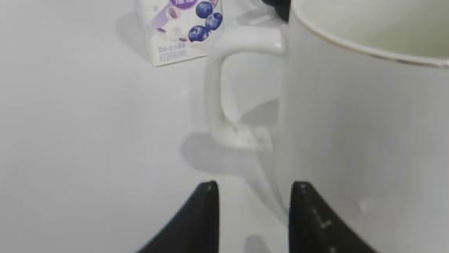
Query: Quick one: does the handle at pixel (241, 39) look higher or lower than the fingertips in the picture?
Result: higher
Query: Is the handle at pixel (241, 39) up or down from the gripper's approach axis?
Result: up
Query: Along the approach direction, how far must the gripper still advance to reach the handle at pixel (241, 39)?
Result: ~3.6cm
